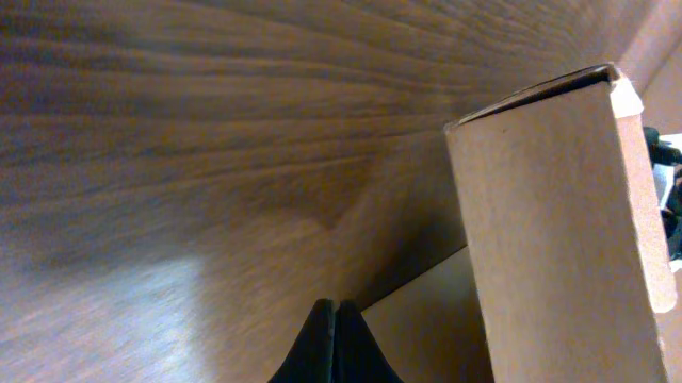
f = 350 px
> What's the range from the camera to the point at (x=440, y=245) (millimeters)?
218 mm
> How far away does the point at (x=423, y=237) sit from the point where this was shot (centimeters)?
18.9 cm
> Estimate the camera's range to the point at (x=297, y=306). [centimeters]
13.0 cm
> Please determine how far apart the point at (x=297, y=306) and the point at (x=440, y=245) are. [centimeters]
11.8 cm
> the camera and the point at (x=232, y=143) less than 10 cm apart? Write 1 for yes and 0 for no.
1
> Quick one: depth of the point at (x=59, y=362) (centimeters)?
7.1 cm
